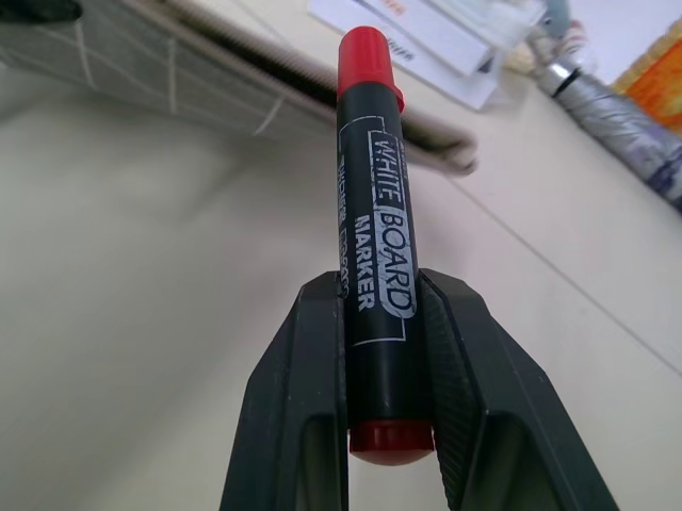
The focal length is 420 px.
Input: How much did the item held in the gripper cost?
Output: Can't tell from the photo.
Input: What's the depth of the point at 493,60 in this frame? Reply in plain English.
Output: About 34.5 centimetres.
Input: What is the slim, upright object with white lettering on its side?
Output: A whiteboard marker.
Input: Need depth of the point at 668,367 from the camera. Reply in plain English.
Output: Close to 28.1 centimetres.
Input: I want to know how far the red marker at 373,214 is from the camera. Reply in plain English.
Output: Estimated at 9.5 centimetres.
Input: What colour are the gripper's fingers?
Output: Black or dark grey.
